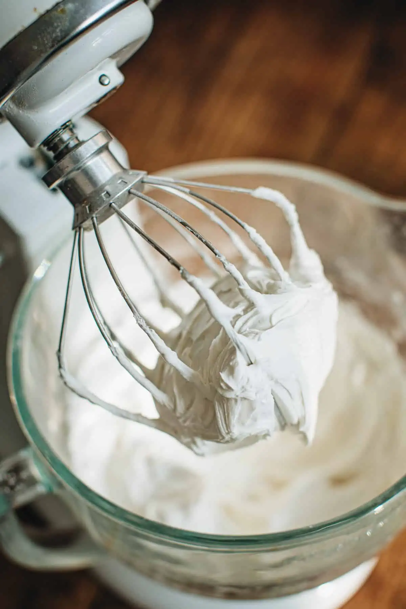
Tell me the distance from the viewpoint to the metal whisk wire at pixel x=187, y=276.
Close to 14.4 in.
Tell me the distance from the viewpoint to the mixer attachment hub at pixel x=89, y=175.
Close to 14.3 in.
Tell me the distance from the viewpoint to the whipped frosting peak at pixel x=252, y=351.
Close to 15.0 in.
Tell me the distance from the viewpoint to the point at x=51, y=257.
Close to 19.8 in.
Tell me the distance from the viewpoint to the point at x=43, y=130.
Close to 13.6 in.
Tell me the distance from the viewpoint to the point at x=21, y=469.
Close to 18.8 in.
